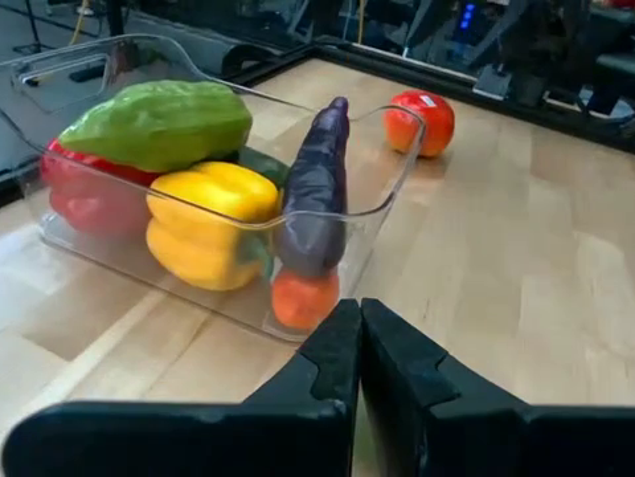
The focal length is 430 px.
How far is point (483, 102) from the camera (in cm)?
68.4
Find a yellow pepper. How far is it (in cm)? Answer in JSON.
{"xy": [195, 239], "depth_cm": 23.9}
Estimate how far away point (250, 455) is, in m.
0.036
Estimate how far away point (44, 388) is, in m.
0.216
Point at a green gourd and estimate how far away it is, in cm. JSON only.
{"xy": [168, 125], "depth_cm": 23.5}
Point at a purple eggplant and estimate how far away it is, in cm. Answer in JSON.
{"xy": [310, 240], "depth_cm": 22.3}
